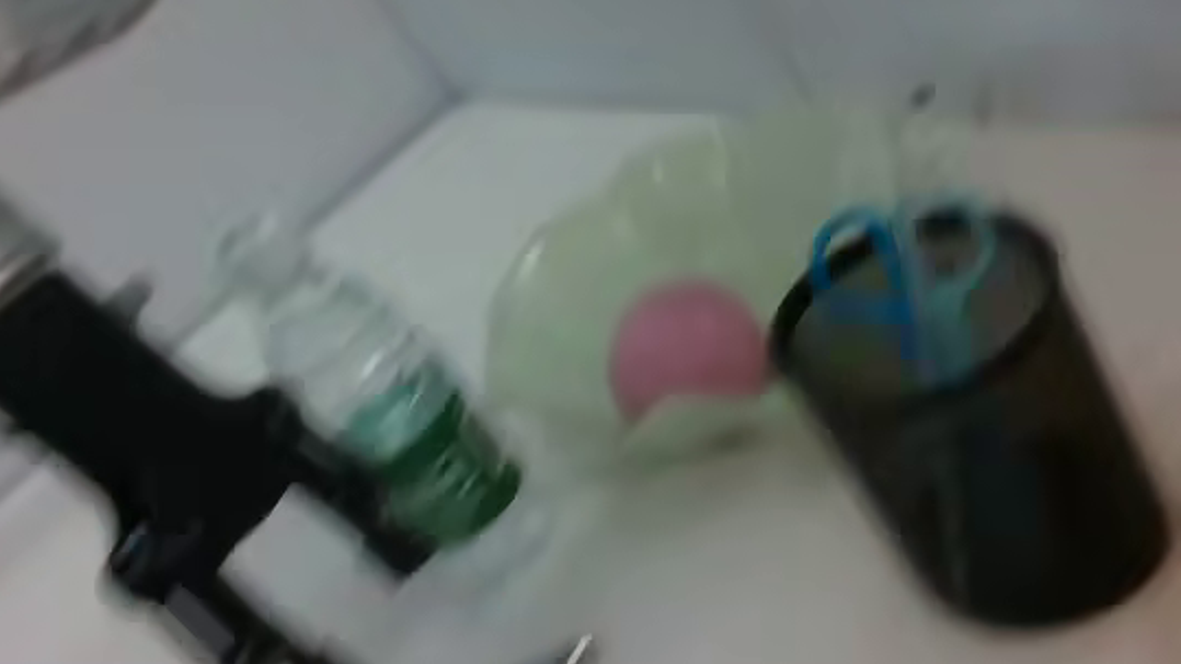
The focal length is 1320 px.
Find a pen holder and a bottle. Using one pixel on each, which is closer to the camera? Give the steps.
Pen holder: pixel (978, 432), depth ≈ 35.0 cm
Bottle: pixel (410, 424), depth ≈ 50.1 cm
Comparison: 35.0 < 50.1
Closer: pen holder
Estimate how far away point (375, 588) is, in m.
0.585
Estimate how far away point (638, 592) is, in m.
0.493
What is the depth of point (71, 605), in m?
0.722
